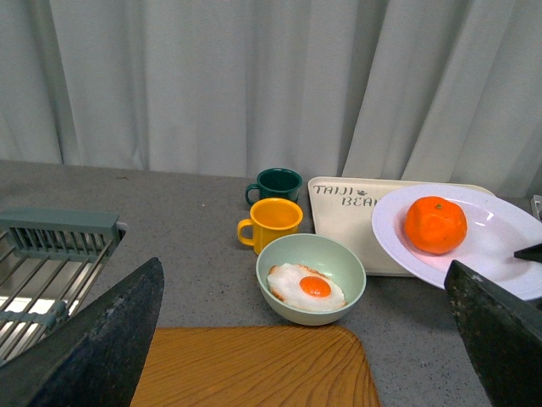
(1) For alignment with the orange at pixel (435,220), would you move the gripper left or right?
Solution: Right!
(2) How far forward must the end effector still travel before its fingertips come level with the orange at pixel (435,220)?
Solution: 281 mm.
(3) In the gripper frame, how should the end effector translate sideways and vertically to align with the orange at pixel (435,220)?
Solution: Right 199 mm and down 159 mm.
